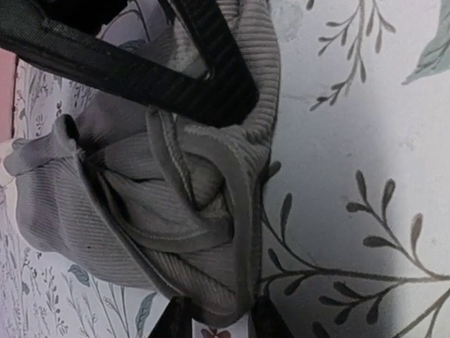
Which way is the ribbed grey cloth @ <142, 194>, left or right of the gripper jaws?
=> Left.
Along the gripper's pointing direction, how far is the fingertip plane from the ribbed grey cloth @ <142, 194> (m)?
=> About 0.033 metres.
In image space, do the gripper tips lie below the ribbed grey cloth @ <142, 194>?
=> Yes.
